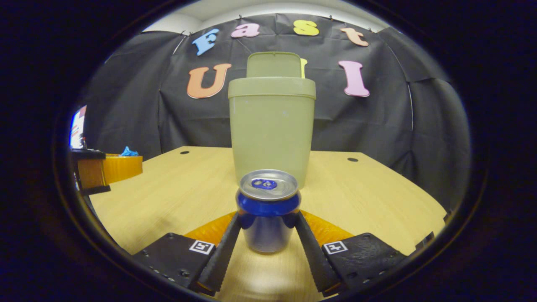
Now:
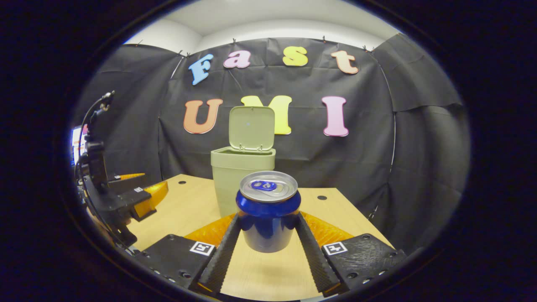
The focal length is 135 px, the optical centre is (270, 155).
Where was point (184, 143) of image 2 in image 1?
[188, 109]
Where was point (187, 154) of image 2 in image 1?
[191, 122]
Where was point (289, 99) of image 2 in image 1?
[305, 61]
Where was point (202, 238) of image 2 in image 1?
on the gripper
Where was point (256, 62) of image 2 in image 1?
[266, 31]
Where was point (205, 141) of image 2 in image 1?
[212, 104]
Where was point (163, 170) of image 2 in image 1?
[163, 142]
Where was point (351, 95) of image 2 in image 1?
[366, 62]
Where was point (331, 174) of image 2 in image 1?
[356, 136]
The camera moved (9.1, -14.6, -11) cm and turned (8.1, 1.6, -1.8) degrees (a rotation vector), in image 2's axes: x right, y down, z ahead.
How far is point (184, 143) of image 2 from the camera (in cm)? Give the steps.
Match in image 1: (188, 109)
Lens distortion: too large to triangulate
Estimated depth ≈ 88.7 cm
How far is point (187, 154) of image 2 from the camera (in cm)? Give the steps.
Match in image 1: (191, 122)
Lens distortion: too large to triangulate
Estimated depth ≈ 90.0 cm
